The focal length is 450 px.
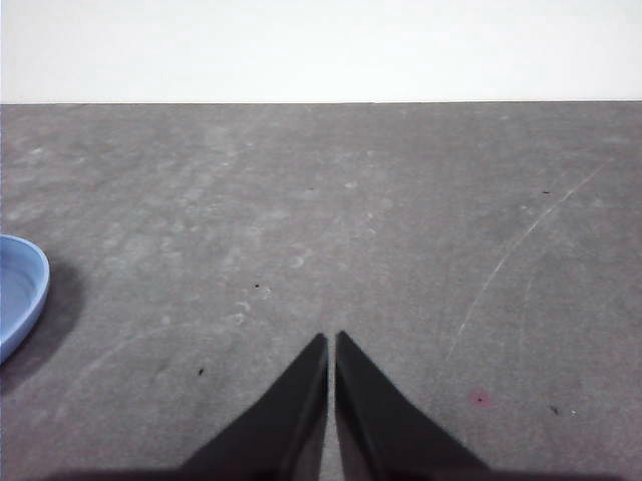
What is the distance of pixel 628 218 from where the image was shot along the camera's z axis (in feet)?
1.29

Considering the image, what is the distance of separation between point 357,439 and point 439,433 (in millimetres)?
17

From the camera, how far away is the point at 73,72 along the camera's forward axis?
711 millimetres

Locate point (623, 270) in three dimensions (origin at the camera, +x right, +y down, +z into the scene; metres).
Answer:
(0.217, 0.023, 0.335)

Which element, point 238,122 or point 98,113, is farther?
point 98,113

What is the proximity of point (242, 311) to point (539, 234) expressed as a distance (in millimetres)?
249

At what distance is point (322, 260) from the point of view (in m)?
0.36

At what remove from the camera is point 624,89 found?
25.37 inches

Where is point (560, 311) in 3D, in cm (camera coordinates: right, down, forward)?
(15.3, 4.8, 30.1)

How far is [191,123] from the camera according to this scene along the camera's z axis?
2.106 ft

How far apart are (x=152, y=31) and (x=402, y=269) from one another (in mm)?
554

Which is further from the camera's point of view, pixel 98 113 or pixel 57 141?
pixel 98 113

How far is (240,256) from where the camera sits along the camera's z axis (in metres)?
0.37

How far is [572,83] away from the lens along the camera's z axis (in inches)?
25.47

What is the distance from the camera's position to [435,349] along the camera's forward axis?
0.28m

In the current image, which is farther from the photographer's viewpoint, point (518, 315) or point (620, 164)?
point (620, 164)

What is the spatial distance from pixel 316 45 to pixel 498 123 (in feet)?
0.91
